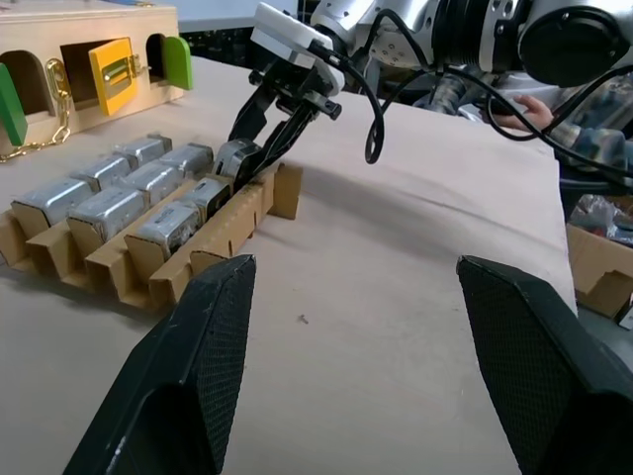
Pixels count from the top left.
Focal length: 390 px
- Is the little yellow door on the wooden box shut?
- No, it's open.
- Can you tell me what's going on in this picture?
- A robot arm's gripper reaches for one of the shiny metallic blocks sitting in a cardboard holder on a table, with a wooden box with colourful little doors behind it and another gripper's dark fingers in the foreground.
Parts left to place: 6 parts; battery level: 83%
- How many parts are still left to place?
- There are 6 parts left to place.
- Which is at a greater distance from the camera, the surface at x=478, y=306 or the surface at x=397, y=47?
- The surface at x=397, y=47
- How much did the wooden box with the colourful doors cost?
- Can't tell from the photo.
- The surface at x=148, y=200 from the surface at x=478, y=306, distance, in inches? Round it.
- About 10 in
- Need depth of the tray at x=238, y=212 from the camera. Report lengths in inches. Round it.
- About 12 in
